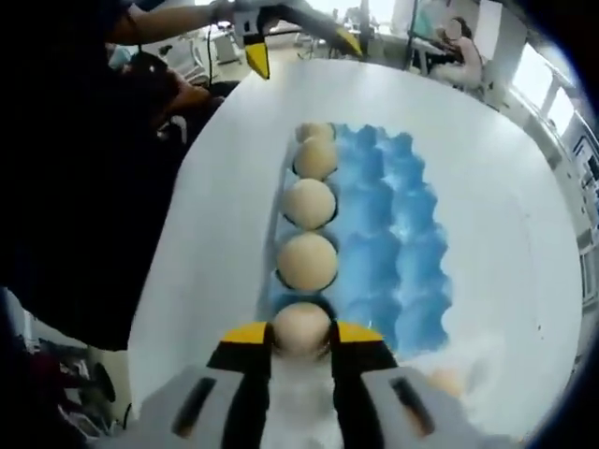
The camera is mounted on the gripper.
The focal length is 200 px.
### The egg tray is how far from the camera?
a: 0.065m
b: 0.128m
b

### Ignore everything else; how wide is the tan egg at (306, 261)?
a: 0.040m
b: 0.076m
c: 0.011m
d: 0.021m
a

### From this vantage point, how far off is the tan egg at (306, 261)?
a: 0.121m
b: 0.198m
a

